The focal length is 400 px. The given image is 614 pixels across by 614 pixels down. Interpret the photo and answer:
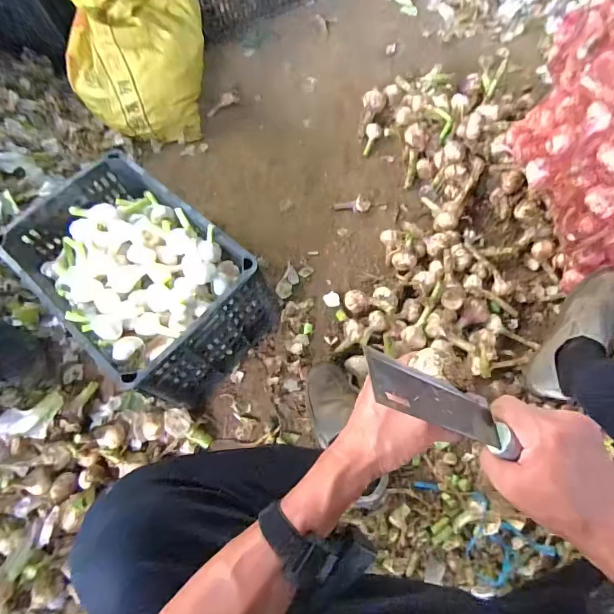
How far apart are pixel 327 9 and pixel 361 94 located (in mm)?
432

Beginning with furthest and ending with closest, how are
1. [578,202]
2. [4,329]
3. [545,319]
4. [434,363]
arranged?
[4,329]
[545,319]
[578,202]
[434,363]

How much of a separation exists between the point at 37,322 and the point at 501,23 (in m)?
1.630

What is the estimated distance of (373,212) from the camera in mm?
1031

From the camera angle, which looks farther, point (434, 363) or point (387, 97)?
point (387, 97)

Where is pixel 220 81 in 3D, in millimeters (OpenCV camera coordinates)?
(-258, -706, 1312)

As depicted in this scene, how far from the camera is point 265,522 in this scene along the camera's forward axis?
0.324 metres

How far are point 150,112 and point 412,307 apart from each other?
2.921 ft

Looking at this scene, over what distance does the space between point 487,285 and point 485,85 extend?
0.531 m

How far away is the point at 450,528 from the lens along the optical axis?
2.268ft

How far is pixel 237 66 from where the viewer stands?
1348mm

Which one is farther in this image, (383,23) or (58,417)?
(383,23)

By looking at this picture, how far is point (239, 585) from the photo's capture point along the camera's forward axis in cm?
29.6

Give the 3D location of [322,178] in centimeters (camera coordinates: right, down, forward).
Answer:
(5.2, -34.9, 110.2)

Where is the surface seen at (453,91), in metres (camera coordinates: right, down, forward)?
(0.387, -0.561, 1.010)

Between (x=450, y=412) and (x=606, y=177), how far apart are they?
0.609 metres

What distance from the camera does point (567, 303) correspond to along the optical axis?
0.741m

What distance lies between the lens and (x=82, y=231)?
832 mm

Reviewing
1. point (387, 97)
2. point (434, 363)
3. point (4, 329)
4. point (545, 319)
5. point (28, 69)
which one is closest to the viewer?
point (434, 363)

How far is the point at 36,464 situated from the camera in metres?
0.863

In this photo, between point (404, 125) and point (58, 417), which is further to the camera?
point (404, 125)

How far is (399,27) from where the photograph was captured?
131.0 cm

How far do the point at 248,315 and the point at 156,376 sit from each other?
8.15 inches
